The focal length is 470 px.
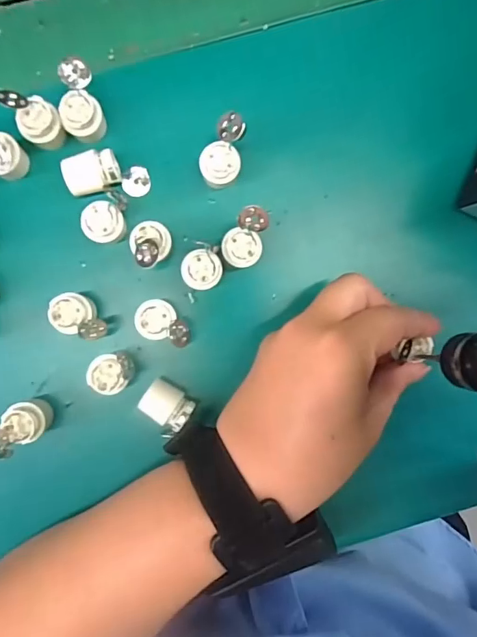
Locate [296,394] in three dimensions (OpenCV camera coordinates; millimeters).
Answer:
(26, 34, 209)

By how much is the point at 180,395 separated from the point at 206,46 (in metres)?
0.199

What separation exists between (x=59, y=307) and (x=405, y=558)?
1.162 feet

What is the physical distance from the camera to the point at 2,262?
264 millimetres

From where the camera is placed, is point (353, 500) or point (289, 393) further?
point (353, 500)

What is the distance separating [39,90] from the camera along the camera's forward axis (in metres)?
0.264

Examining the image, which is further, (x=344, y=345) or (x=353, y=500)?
(x=353, y=500)

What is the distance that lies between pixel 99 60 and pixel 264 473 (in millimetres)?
238

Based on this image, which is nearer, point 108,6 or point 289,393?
point 289,393

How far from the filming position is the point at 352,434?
0.210 metres

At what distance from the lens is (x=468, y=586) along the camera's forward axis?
0.388m

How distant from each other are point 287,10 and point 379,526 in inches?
11.84

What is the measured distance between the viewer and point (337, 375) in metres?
0.205

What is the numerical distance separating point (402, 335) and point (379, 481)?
0.093 m

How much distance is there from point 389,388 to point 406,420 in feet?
0.111

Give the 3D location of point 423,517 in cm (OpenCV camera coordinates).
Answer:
(10.4, 11.1, 26.2)

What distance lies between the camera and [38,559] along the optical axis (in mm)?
221

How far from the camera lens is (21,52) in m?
0.262

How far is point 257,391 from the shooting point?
0.226 metres

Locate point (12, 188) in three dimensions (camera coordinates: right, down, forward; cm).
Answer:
(-12.7, -7.3, 26.3)

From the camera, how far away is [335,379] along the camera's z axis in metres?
0.205
